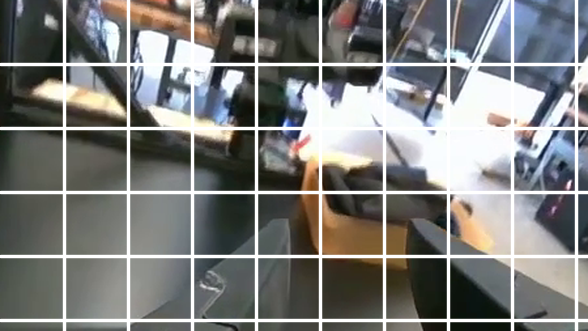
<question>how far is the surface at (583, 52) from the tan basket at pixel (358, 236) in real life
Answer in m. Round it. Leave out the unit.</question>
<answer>5.3</answer>
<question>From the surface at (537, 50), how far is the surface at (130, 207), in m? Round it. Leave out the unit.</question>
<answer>5.2</answer>
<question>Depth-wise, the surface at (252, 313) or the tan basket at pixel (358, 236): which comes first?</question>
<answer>surface at (252, 313)</answer>
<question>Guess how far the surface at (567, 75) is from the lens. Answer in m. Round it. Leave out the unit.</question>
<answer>4.6</answer>
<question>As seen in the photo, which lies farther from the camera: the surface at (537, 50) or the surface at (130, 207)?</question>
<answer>surface at (537, 50)</answer>
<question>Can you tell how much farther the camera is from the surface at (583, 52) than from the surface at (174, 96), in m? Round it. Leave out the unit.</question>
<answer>1.6</answer>
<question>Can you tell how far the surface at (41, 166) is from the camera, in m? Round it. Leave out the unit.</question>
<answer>0.6</answer>
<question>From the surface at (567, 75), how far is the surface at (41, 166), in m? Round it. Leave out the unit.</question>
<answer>5.5</answer>
